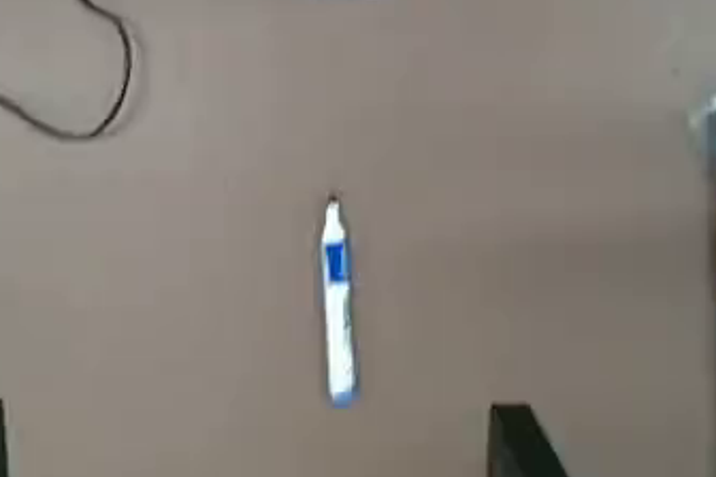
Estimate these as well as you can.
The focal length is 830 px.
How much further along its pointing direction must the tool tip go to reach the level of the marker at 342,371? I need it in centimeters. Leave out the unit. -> 36.8
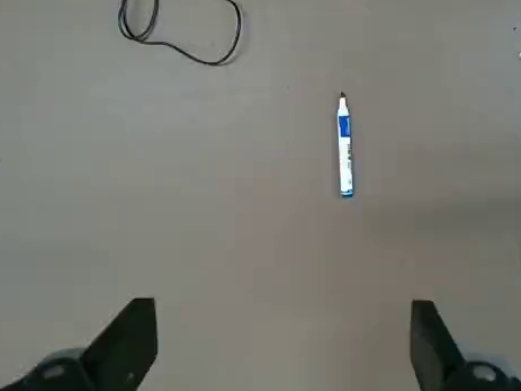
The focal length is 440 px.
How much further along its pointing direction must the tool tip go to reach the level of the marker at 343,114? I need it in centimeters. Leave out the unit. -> 42.3
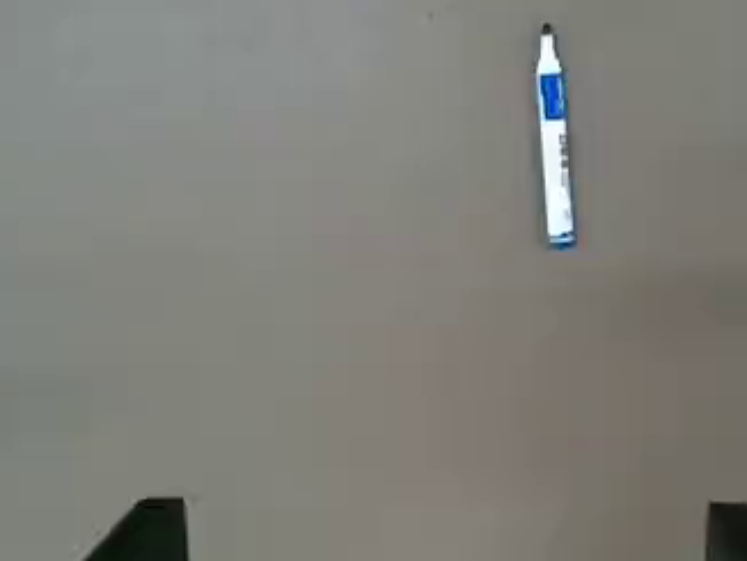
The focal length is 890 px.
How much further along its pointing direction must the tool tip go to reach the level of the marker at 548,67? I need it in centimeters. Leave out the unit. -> 39.7
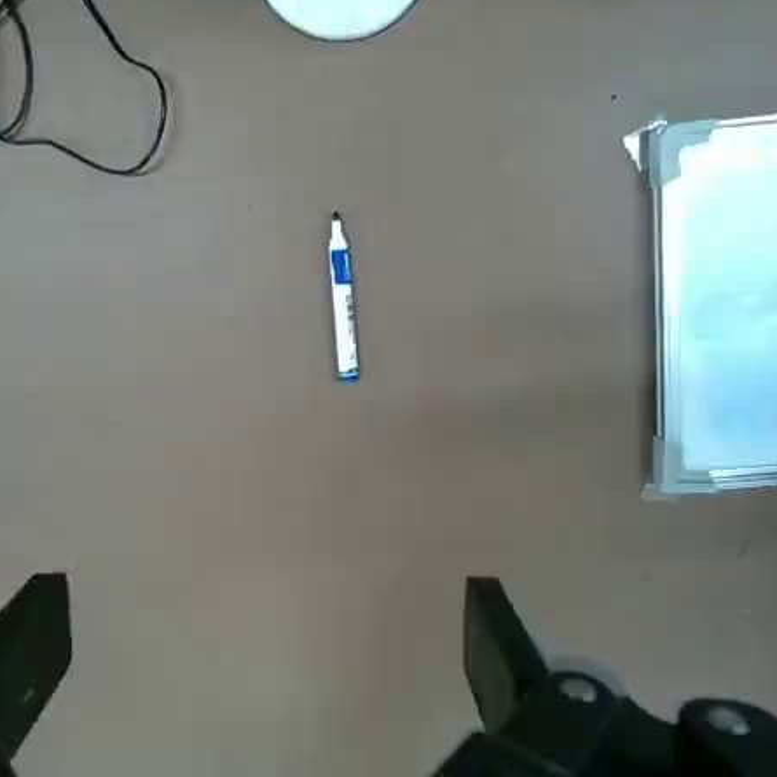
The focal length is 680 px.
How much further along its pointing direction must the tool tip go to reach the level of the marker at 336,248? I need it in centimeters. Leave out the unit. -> 40.4
